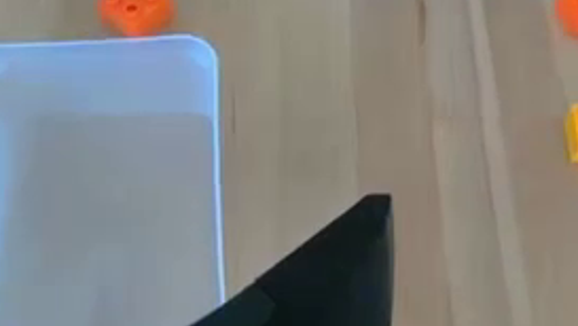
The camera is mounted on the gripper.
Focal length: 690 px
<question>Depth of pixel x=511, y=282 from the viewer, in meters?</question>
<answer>Approximately 0.384 meters.</answer>
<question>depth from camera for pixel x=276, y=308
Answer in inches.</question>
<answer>It's 2.9 inches away.</answer>
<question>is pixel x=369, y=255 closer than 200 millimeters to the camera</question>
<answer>yes</answer>
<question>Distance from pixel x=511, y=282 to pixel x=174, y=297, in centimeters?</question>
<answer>They're about 18.5 centimeters apart.</answer>
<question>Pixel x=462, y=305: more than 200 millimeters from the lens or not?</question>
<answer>yes</answer>
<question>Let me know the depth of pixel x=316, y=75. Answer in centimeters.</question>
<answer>Approximately 45.0 centimeters.</answer>
